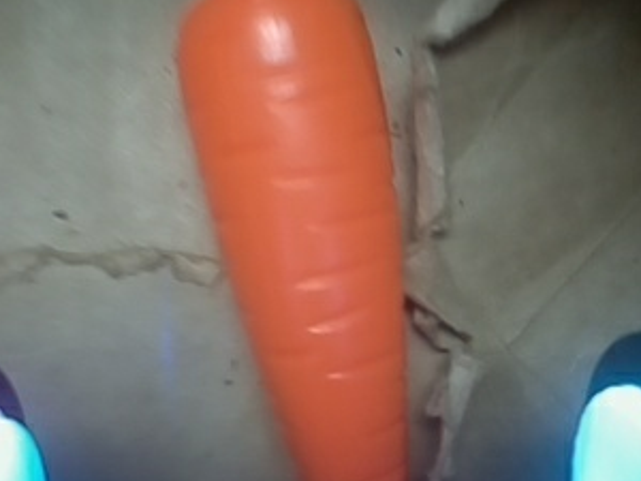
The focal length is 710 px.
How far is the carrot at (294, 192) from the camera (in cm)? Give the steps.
True size: about 2.6 cm
Edge pixels: (209, 211), (393, 172)
Size in pixels = sqrt((393 - 209)^2 + (211 - 172)^2) = 188 px
Distance = focal length * true size / size in pixels = 710 * 2.6 / 188 = 9.8 cm
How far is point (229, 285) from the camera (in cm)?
11.2
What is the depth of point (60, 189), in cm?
11.4
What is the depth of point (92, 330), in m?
0.110
